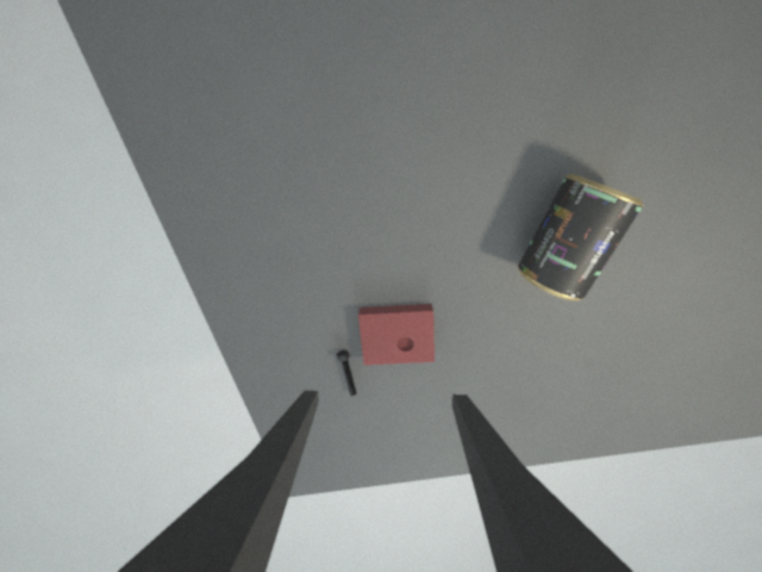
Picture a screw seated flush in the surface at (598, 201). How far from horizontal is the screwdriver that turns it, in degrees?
62

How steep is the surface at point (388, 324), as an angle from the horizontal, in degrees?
0

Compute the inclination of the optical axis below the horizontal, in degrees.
65

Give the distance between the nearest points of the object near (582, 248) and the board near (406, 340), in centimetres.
10.5

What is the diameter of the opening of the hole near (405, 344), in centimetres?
2.1

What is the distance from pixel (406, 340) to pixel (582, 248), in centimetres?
22.2

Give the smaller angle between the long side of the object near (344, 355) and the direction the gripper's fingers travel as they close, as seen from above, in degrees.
79

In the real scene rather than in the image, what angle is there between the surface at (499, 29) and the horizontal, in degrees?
0

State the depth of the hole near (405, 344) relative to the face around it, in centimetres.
0.8

